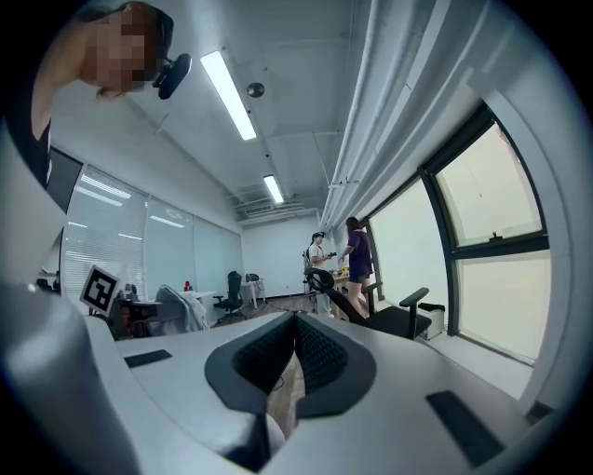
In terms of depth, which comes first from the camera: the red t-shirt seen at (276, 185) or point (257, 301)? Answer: no red t-shirt visible
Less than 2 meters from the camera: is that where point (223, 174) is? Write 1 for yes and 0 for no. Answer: 0
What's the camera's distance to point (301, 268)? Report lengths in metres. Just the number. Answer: 4.64
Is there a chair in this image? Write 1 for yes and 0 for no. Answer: 1
